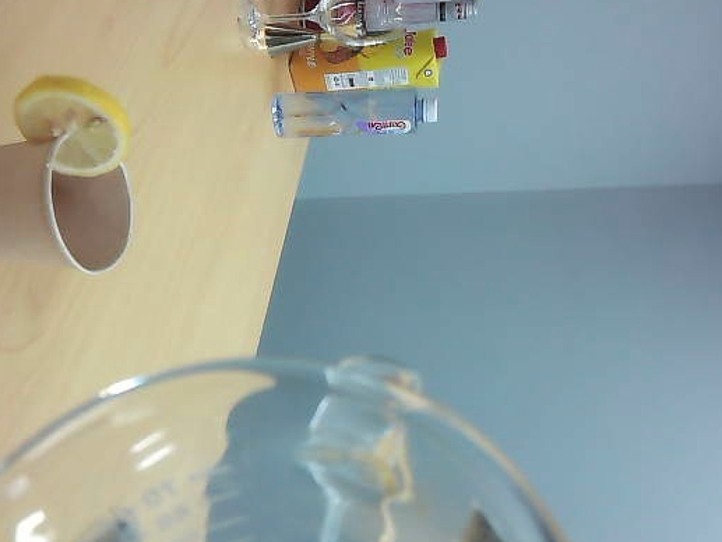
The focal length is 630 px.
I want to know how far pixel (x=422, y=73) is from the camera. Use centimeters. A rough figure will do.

97 cm

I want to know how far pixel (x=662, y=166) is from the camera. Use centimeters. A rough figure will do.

234 cm

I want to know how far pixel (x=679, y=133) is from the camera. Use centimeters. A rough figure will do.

224 cm

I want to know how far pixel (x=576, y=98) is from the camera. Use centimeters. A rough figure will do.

220 cm

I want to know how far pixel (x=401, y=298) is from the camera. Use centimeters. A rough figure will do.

221 cm

